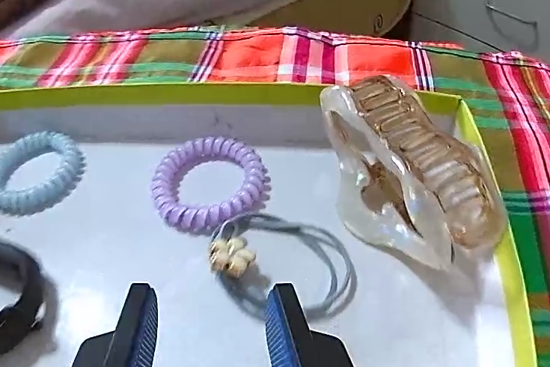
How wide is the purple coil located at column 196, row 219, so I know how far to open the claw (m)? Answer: 0.051m.
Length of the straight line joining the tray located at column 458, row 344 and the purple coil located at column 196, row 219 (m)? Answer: 0.117m.
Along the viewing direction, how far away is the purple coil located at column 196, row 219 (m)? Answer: 0.192m.
